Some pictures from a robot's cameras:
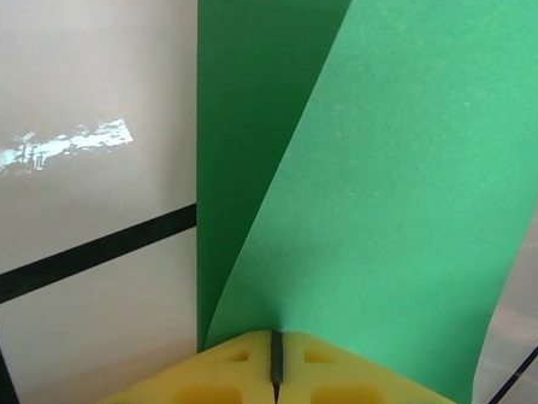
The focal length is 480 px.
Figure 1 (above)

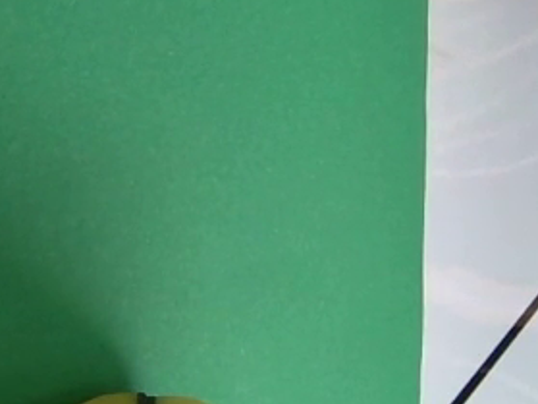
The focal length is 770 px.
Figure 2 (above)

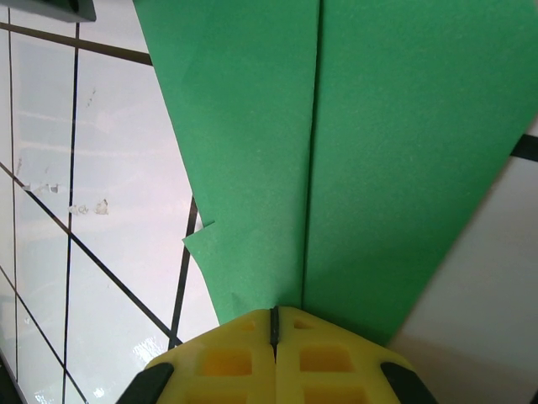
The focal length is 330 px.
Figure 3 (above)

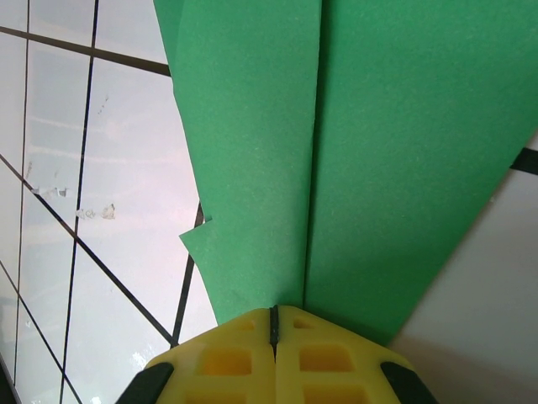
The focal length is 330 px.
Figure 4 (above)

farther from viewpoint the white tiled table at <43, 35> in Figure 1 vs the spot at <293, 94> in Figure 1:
spot at <293, 94> in Figure 1
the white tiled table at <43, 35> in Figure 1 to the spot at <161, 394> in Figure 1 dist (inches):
2
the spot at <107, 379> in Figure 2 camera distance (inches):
4
